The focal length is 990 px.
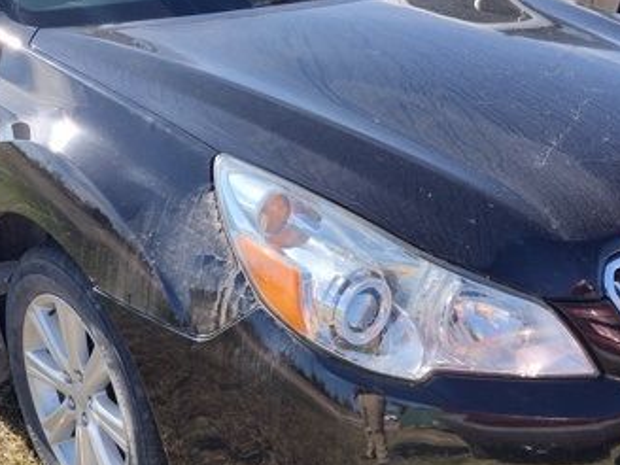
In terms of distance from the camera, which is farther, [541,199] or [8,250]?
[8,250]

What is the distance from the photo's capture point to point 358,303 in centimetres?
171

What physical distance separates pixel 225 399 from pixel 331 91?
2.37 ft

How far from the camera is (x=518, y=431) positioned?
66.0 inches

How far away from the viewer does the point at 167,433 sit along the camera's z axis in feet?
6.41

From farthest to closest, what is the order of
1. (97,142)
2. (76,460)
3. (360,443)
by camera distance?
(76,460) > (97,142) > (360,443)

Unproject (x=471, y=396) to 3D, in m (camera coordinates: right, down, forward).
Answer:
(0.27, 0.27, 1.67)

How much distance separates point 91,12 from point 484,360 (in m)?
1.40

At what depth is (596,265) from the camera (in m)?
1.77

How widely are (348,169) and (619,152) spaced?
0.58 m

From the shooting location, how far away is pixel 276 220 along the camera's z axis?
1793 mm

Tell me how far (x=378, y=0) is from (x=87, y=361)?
4.39 ft

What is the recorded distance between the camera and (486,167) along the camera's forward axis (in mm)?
1901

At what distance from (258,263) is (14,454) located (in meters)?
1.36

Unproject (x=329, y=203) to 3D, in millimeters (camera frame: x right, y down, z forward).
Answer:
(35, -53, 1785)

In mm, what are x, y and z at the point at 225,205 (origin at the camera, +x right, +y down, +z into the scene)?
(-156, -51, 1829)

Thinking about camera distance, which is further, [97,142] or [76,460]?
[76,460]

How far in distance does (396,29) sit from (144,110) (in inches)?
32.5

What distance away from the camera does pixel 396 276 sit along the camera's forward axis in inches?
68.1

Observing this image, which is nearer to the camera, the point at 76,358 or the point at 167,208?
the point at 167,208

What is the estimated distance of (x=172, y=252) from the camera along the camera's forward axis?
1.85 metres

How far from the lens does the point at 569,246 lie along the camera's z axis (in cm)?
177

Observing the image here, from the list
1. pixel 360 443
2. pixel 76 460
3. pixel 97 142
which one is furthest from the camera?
pixel 76 460
